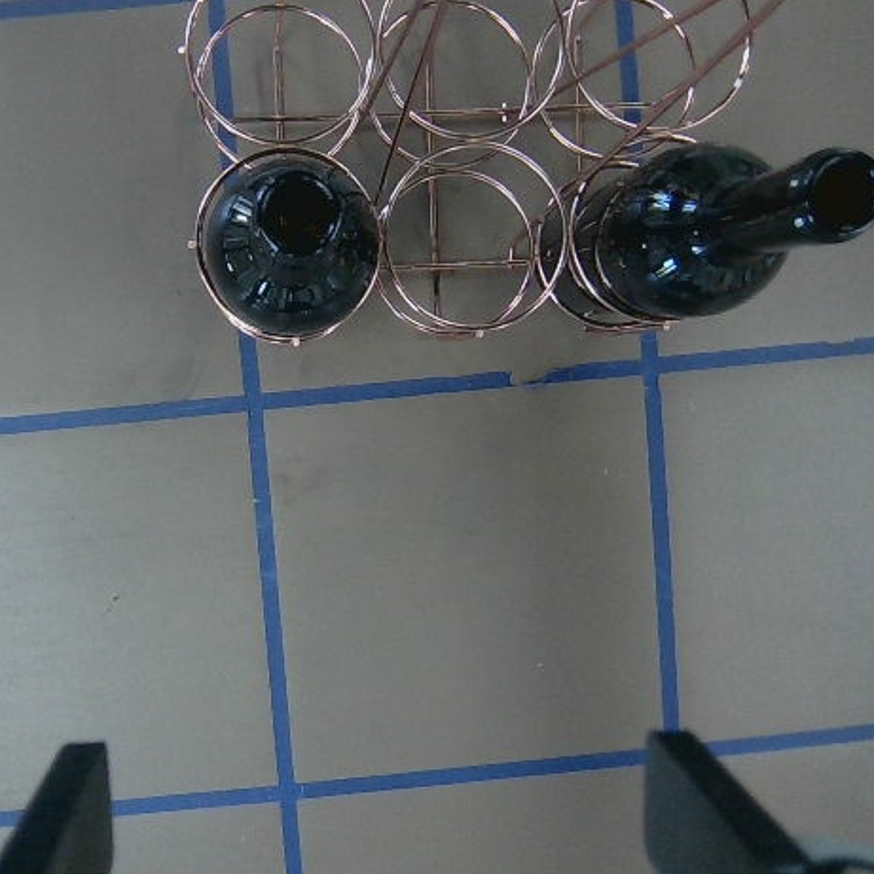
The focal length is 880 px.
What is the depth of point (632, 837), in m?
0.543
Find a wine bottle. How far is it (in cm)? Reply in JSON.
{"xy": [694, 228], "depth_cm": 34.0}
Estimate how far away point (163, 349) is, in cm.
51.8
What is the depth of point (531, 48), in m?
0.513
